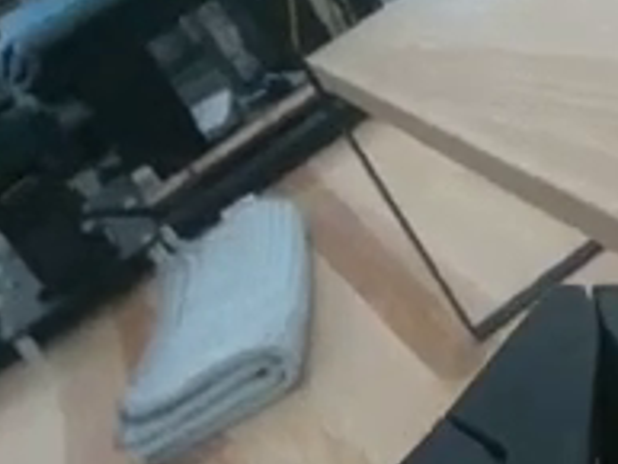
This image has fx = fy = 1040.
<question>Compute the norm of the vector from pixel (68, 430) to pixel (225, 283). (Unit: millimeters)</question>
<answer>120 millimeters</answer>
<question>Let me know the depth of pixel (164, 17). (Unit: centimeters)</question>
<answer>113.2 centimeters</answer>
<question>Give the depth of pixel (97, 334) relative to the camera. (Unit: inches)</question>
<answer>28.9 inches</answer>
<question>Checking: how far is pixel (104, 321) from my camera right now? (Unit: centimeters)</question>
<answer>74.4 centimeters</answer>
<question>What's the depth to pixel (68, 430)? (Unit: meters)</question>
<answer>0.632 meters</answer>
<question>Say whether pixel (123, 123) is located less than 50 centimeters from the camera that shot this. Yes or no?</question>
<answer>no</answer>
